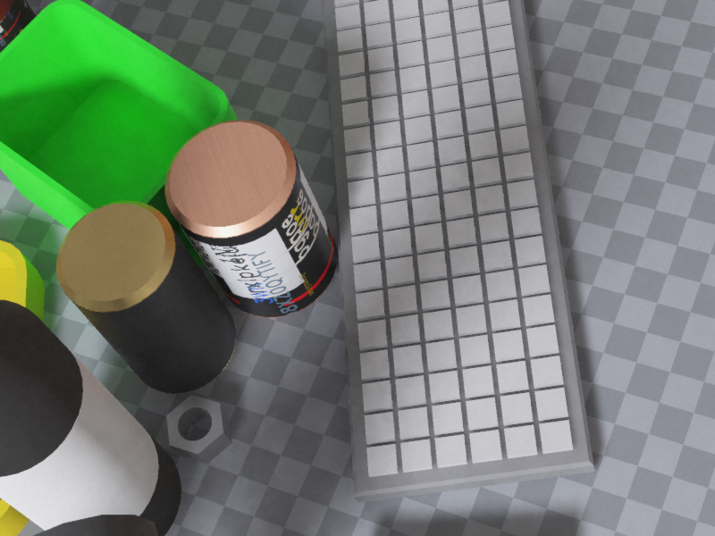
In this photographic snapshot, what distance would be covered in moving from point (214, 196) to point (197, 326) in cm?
7.6

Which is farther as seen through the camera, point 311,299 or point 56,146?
point 56,146

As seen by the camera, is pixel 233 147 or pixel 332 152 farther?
pixel 332 152

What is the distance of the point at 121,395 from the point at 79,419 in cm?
17.1

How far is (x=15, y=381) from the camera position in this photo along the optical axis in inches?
24.97

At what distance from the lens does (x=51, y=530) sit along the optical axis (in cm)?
47.9

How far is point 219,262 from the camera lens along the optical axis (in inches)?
31.14

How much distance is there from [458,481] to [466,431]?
2.8 cm

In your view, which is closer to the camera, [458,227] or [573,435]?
[573,435]

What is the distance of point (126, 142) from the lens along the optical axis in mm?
932

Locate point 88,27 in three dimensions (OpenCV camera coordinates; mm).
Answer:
(-169, -152, 902)

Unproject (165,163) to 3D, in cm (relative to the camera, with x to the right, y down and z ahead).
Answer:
(-12.3, -6.7, 91.8)

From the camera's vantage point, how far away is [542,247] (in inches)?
32.21

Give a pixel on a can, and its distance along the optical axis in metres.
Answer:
[252,217], 0.757 metres

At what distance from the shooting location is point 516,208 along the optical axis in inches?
32.92

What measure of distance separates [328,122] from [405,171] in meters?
0.074

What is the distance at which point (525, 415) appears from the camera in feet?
2.538

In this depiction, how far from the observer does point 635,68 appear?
34.63 inches
